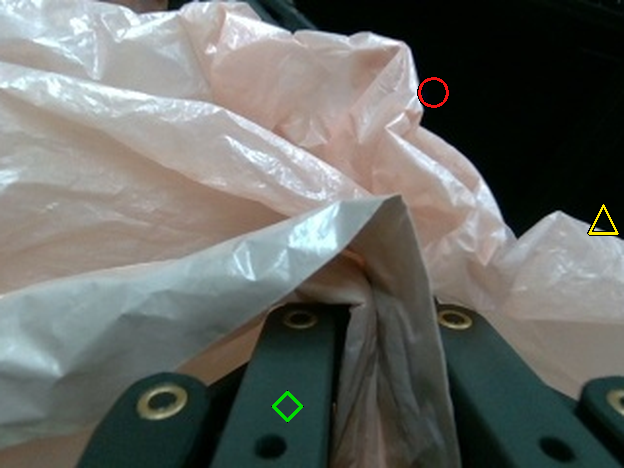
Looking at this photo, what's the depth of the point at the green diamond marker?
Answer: ~0.2 ft
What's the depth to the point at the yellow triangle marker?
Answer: ~4.3 ft
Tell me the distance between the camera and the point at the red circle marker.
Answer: ~4.1 ft
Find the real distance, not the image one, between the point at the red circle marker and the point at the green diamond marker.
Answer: ~4.4 ft
